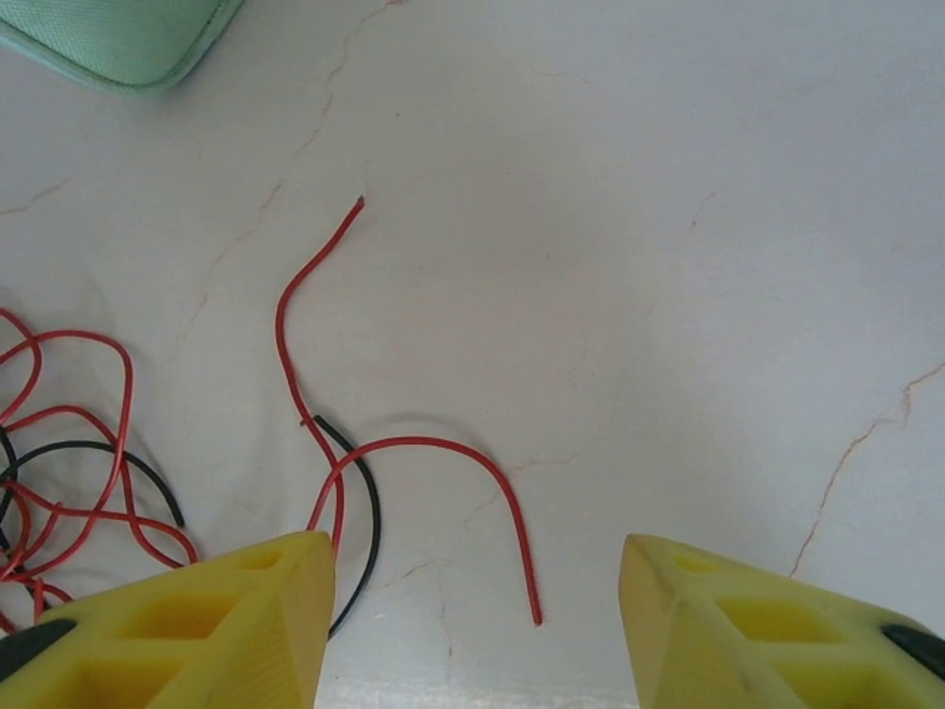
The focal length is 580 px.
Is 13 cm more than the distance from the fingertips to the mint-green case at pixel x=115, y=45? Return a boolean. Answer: False
